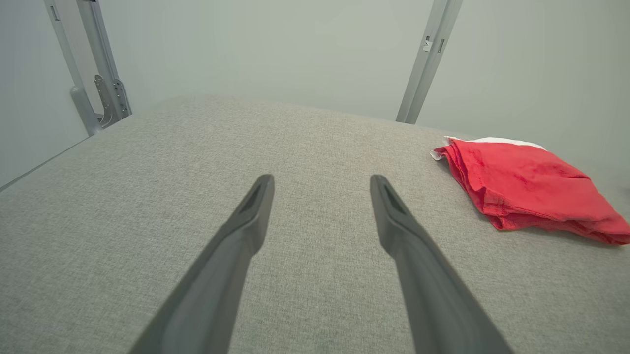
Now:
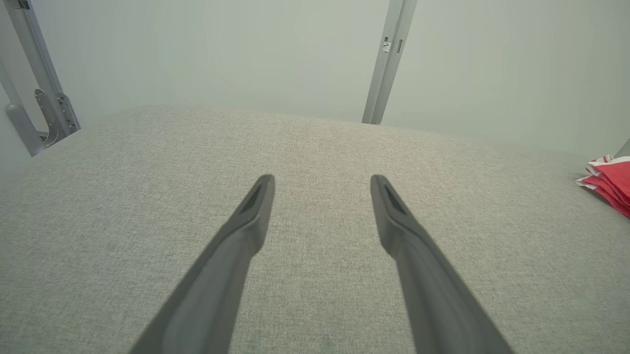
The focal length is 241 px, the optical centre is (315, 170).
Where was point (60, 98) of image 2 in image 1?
[116, 84]
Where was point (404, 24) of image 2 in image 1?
[448, 23]
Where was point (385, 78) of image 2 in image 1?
[423, 77]
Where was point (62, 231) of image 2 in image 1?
[125, 198]
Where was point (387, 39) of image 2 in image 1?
[428, 38]
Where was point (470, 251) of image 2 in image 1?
[502, 254]
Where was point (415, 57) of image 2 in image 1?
[457, 57]
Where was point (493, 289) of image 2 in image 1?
[524, 292]
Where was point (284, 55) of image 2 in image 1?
[323, 51]
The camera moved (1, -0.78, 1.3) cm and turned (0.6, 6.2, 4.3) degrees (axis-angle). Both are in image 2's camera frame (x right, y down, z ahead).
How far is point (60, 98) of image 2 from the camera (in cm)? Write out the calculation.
Same point in image 1: (116, 84)
Lens distortion: too large to triangulate
Depth by eye ≈ 68.4 cm
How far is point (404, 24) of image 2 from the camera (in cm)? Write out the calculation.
Same point in image 1: (448, 23)
Lens distortion: small
Corrected for the turn = (448, 23) rotated by (-0.6, -6.2, -4.3) degrees = (405, 25)
Parallax in x = 405 − 404 = 1 px, too small to triangulate
Depth by eye ≈ 60.7 cm
